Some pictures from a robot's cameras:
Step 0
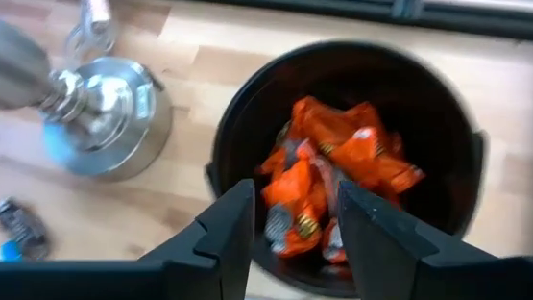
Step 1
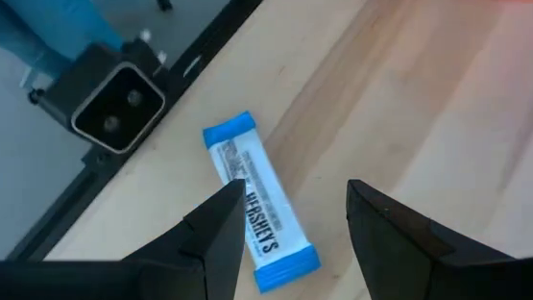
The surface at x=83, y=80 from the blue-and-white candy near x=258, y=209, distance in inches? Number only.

4.1

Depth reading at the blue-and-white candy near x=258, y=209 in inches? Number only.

6.4

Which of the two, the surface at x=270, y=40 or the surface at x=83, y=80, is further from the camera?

surface at x=270, y=40

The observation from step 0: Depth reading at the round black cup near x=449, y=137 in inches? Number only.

7.1

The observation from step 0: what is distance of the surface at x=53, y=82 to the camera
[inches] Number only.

9.7

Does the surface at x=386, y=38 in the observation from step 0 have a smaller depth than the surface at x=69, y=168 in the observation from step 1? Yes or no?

No

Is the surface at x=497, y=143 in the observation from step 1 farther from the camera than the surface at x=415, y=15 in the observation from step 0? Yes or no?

No

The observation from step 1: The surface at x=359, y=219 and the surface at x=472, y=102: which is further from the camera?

surface at x=472, y=102

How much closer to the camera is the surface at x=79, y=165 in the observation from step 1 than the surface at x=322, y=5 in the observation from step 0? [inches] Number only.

4.4

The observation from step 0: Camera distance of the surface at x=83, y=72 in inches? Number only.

12.8

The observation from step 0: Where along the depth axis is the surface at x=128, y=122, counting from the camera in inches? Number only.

11.7

